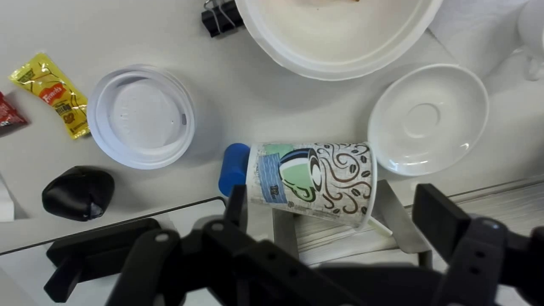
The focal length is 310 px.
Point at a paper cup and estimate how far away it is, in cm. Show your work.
Location: (312, 182)
Opposite edges: (311, 143), (312, 216)
Size in pixels = √((312 − 311)² + (216 − 143)²) = 73 px
Physical size ≈ 6.6 cm
Depth = focal length × physical size / size in pixels = 310 × 6.6 / 73 = 28.0 cm
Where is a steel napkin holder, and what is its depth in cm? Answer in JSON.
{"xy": [401, 220], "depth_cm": 31.1}
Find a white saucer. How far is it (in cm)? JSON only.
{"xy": [428, 120], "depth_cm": 33.2}
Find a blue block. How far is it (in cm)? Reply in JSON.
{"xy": [234, 168], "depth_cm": 28.5}
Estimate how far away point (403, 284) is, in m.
0.09
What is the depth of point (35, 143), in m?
0.32
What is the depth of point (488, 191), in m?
0.38
